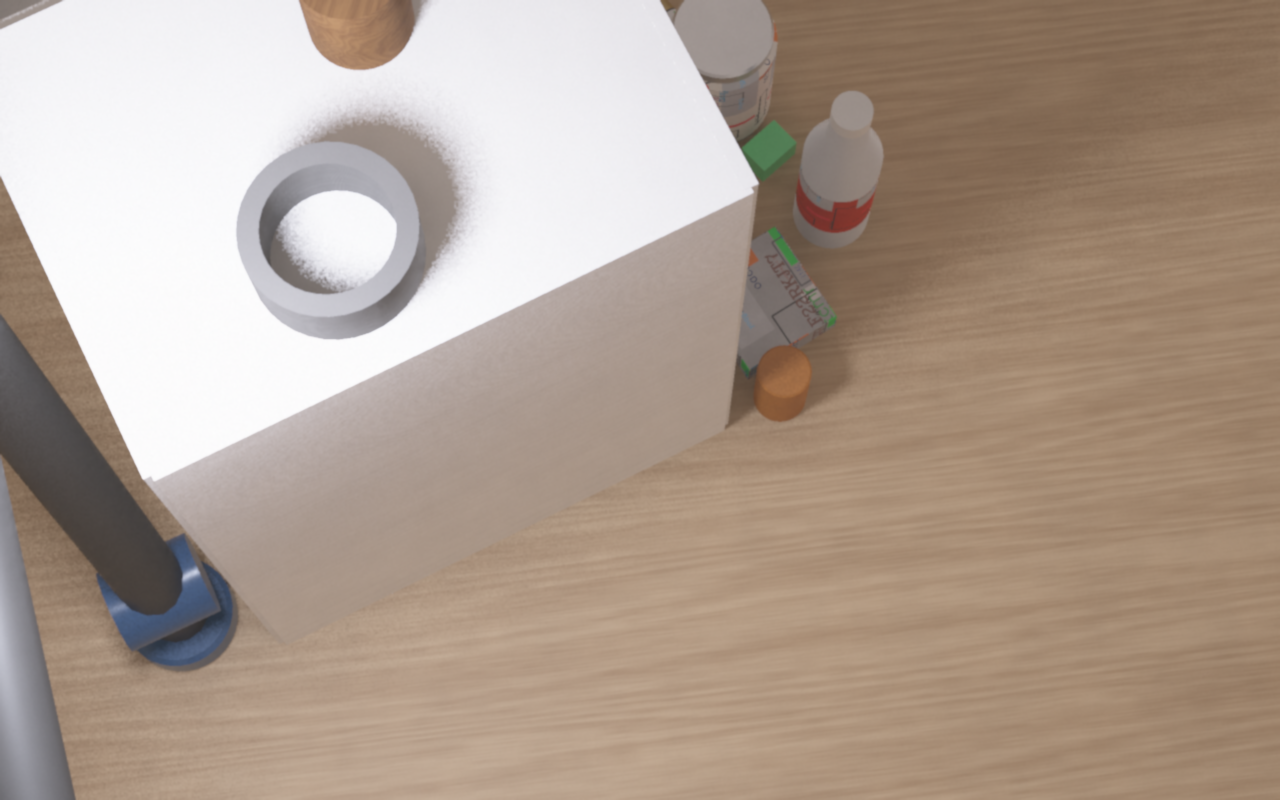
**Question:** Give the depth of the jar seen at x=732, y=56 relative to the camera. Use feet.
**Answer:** 6.6 ft

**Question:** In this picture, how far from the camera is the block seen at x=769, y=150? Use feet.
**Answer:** 7.0 ft

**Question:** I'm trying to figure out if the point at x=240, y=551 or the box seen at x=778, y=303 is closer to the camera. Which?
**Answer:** the point at x=240, y=551

